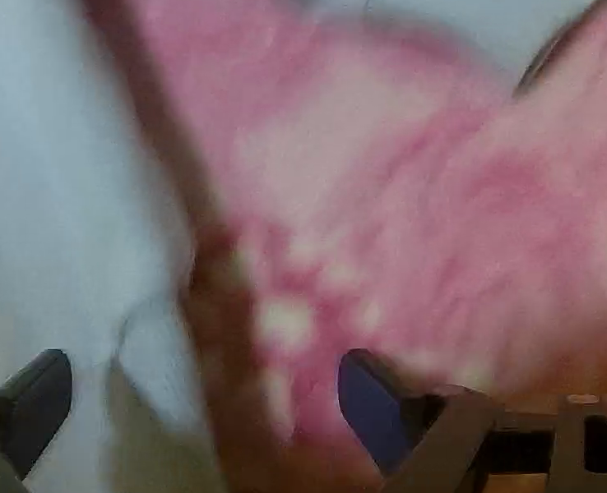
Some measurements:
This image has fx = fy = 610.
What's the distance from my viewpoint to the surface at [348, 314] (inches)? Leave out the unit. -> 6.6
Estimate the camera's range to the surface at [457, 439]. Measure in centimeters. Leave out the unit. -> 8.5
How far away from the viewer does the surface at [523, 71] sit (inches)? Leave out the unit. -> 6.3
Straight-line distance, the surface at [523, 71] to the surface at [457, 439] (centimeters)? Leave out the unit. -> 11.2
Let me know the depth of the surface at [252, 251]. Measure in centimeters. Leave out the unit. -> 17.9
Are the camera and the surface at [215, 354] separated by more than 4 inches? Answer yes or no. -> Yes
